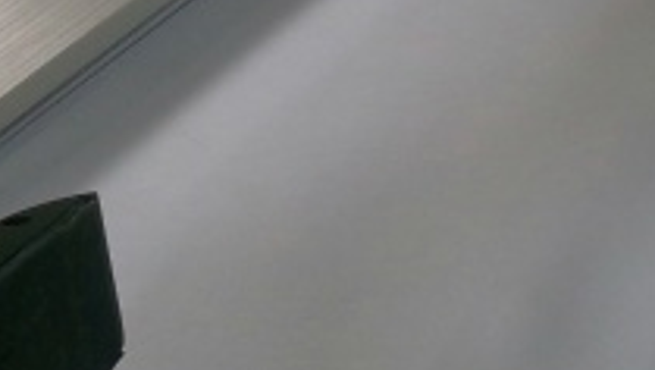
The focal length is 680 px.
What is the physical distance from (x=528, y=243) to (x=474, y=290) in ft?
0.064

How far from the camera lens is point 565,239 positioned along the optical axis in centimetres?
17.1

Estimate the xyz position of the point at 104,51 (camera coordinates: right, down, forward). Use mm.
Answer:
(-76, -45, 245)

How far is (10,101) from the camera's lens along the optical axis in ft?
0.753

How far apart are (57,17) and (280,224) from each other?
0.393ft

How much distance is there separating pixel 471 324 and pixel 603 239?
0.041 meters

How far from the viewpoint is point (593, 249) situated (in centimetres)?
16.7

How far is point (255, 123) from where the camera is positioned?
0.219 meters

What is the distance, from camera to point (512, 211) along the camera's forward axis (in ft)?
0.589

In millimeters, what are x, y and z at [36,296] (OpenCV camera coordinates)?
(-33, 13, 80)

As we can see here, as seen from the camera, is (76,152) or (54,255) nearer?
(54,255)

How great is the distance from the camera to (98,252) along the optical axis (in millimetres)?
94

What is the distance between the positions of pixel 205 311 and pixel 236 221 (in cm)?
2.9

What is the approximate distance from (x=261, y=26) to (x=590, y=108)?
11.7 cm

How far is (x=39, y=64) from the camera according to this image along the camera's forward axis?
23.5 cm

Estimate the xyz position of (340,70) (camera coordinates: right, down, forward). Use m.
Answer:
(0.005, -0.037, 0.226)

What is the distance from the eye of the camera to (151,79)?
241 mm

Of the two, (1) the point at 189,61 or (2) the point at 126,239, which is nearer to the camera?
(2) the point at 126,239

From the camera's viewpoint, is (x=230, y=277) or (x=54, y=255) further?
(x=230, y=277)

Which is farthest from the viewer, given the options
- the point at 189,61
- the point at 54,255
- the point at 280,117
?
the point at 189,61

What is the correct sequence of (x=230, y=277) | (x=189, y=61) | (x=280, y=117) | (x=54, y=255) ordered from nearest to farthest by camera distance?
1. (x=54, y=255)
2. (x=230, y=277)
3. (x=280, y=117)
4. (x=189, y=61)

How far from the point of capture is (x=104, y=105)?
0.238 meters
